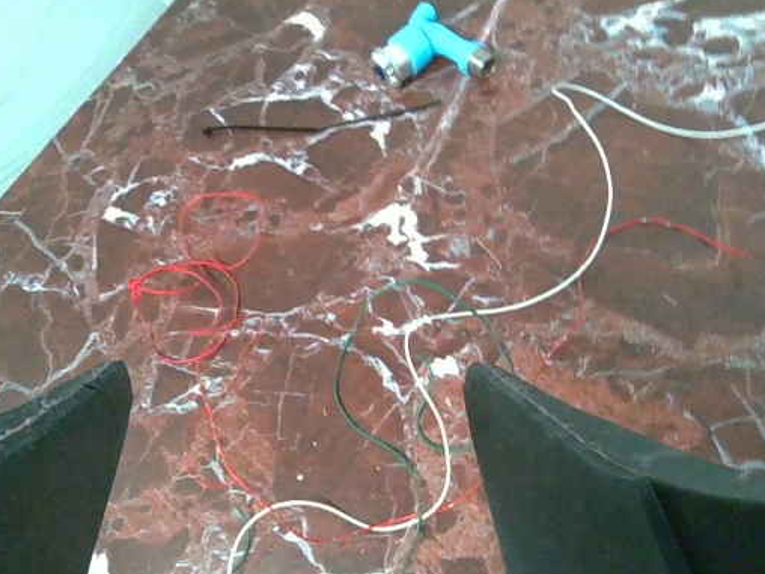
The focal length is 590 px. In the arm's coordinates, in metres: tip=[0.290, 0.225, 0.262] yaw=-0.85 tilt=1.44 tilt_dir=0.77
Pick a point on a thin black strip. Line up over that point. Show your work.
Thin black strip: pixel (310, 128)
Where the gripper would land: (447, 540)
Error right in the image ~ -0.076 m
Error up in the image ~ 0.362 m
Image right, in the arm's axes = (cos(yaw), sin(yaw)) = (cos(-0.85), sin(-0.85)) = (0.660, -0.751)
Image up, in the arm's axes = (-sin(yaw), cos(yaw)) = (0.751, 0.660)
Move = error right * image right + error up * image up = -0.076 * (0.660, -0.751) + 0.362 * (0.751, 0.660) = (0.222, 0.296) m
New position = tip + move = (0.290, 0.225) + (0.222, 0.296) = (0.512, 0.521) m
Distance to move = sqrt(0.222**2 + 0.296**2) = 0.370 m
Lined up already (within 0.02 m)? 0.370 >= 0.02, so no
